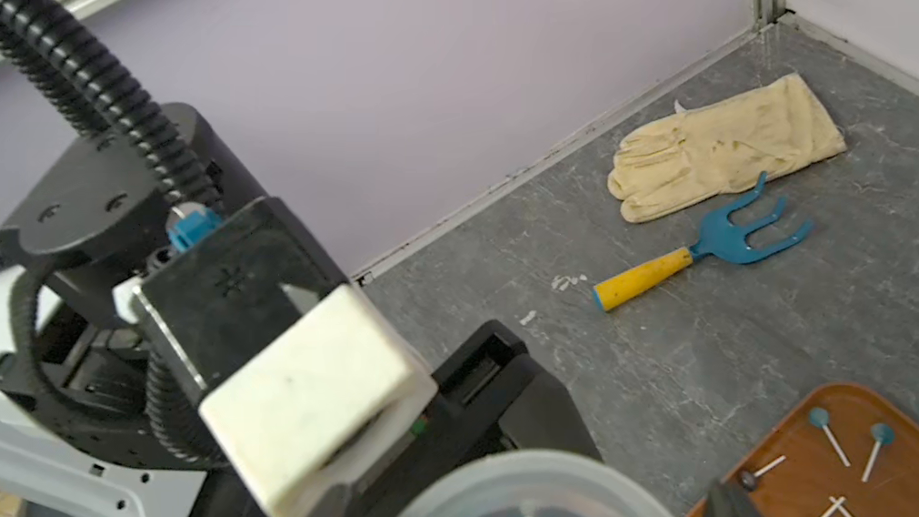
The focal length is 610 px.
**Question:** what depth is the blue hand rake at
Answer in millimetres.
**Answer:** 611 mm.

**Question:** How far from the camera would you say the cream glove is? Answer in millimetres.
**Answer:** 682 mm.

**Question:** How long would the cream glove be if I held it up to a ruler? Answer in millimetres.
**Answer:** 250 mm.

